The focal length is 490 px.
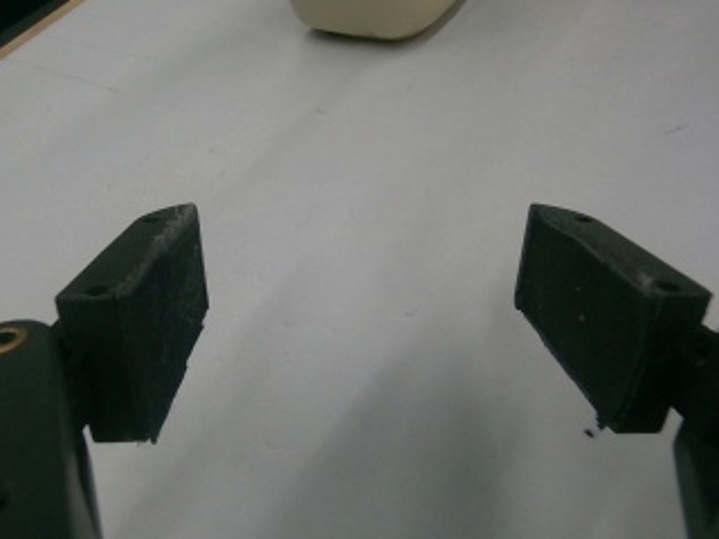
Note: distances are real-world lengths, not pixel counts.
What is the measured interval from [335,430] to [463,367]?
37 millimetres

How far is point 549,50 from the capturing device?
0.642 ft

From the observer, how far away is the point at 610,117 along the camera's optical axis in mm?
167

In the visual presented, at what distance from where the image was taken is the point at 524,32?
0.207 m

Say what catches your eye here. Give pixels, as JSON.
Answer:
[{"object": "cup", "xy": [371, 14]}]

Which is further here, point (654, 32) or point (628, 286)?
point (654, 32)

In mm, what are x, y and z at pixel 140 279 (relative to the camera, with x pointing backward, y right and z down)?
(-77, -36, 2)

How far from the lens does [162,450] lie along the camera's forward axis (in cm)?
13.4

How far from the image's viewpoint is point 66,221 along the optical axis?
20.8 centimetres

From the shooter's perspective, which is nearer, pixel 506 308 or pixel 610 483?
pixel 610 483

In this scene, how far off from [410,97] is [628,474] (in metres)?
0.152

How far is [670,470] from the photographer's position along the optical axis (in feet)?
0.342

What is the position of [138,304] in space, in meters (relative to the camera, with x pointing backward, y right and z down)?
(-0.076, -0.035, 0.006)

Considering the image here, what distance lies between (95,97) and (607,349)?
0.292m

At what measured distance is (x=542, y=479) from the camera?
109mm

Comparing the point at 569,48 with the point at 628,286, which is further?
the point at 569,48

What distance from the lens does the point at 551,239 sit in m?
0.097

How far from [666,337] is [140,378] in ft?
0.267
